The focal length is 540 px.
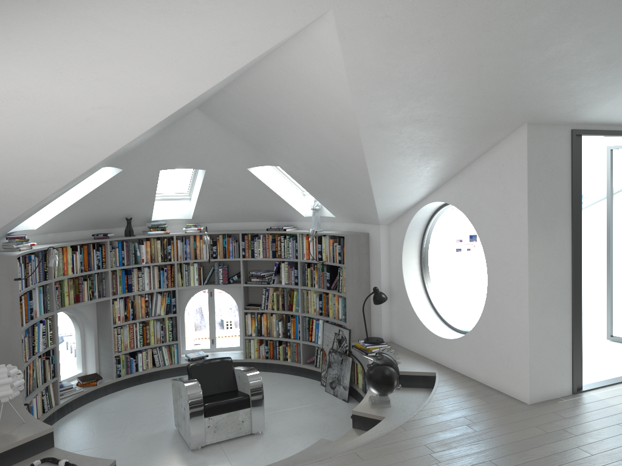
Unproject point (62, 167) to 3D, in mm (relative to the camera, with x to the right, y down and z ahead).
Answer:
(-1771, -351, 3843)

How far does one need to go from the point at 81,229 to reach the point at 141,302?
1.29 meters

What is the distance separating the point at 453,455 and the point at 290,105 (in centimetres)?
293

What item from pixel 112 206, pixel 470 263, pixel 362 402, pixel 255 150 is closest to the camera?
pixel 362 402

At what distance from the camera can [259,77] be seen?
13.8 feet

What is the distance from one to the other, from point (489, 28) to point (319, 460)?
3.10m

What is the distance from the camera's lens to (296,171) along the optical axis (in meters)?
6.29

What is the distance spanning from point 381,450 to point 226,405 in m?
2.20

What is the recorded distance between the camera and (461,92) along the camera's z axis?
3896mm

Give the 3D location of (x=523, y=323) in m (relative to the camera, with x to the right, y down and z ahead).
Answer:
(1.87, 0.93, 4.73)

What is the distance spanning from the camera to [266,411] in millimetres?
6428

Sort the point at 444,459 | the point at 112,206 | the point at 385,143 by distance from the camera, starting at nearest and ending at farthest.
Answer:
the point at 444,459 → the point at 385,143 → the point at 112,206

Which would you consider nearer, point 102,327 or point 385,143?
point 385,143

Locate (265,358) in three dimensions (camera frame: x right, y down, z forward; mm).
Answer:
(-671, 2082, 7882)

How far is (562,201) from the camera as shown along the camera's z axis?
189 inches

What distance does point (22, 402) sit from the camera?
507cm

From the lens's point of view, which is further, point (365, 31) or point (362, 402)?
point (362, 402)

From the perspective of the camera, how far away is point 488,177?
5.05m

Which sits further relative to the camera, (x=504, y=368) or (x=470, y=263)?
(x=470, y=263)

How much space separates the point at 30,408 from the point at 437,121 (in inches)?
199

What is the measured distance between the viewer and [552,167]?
4727 mm

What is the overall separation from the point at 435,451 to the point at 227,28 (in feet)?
10.5

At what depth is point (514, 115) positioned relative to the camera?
442 cm
